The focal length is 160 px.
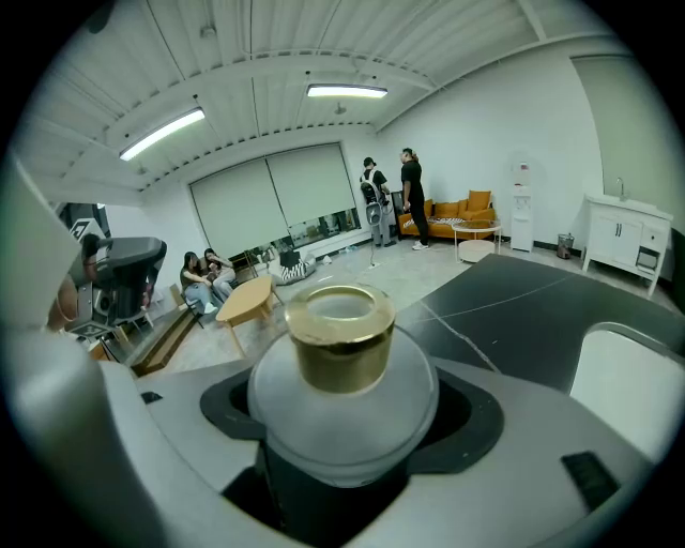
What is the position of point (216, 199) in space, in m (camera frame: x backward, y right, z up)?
(-2.719, -2.762, 1.642)

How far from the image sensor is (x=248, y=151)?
2.545m

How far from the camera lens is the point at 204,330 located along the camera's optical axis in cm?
196.3

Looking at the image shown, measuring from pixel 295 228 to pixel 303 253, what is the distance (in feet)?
2.023

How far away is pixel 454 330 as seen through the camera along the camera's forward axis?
0.152m

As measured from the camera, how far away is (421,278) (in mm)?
1742

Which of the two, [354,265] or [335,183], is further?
[335,183]

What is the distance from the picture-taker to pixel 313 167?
10.840 feet

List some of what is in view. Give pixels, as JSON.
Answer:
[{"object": "gold cap", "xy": [340, 368]}]

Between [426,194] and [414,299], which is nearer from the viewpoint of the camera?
[414,299]

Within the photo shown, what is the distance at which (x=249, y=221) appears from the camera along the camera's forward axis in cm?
314.5

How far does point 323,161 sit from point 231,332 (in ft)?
12.843

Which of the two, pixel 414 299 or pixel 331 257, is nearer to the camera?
pixel 414 299

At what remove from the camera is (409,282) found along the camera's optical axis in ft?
5.752

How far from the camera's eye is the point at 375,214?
10.332 ft

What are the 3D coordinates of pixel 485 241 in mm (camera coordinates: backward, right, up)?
(-1685, 1805, 453)

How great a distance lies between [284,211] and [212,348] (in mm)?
2994

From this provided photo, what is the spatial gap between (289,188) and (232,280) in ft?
7.588
